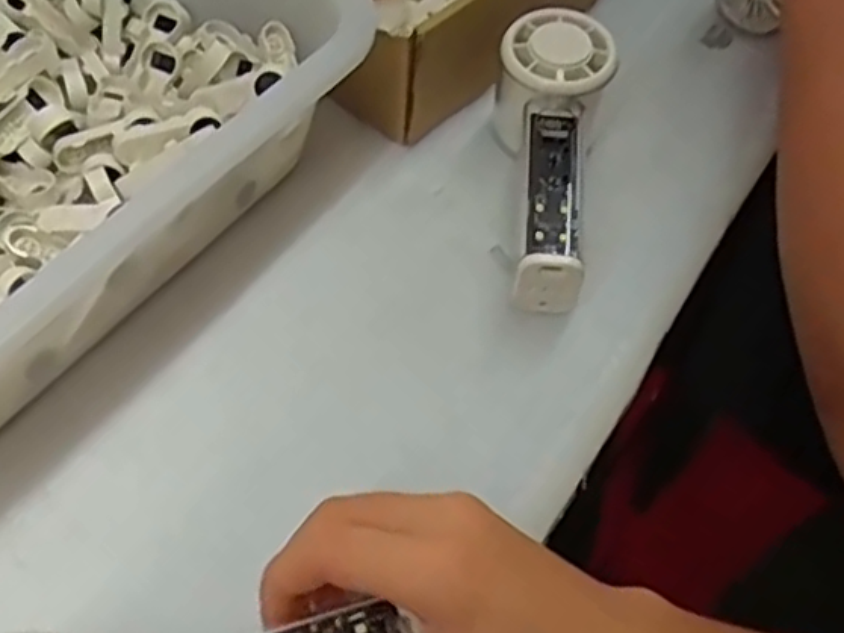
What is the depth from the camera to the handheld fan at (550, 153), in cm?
42.3
